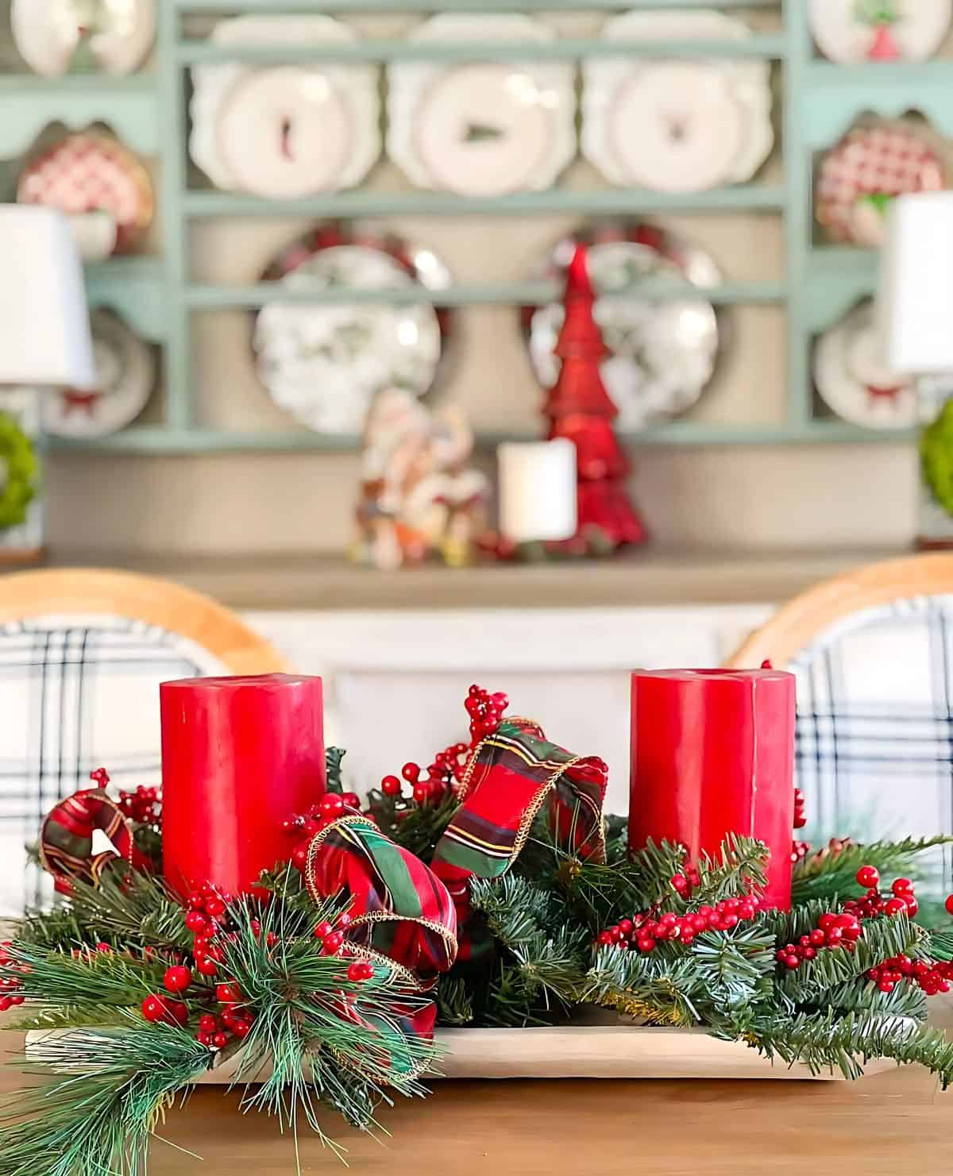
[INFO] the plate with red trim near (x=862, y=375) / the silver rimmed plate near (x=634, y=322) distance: 0.3 meters
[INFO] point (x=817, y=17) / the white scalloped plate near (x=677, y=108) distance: 0.2 meters
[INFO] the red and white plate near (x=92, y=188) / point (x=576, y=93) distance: 0.7 meters
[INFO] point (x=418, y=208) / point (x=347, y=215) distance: 0.1 meters
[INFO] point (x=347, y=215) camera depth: 2.8 meters
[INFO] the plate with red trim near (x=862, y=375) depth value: 2.8 meters
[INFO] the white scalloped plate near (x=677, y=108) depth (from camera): 2.8 meters
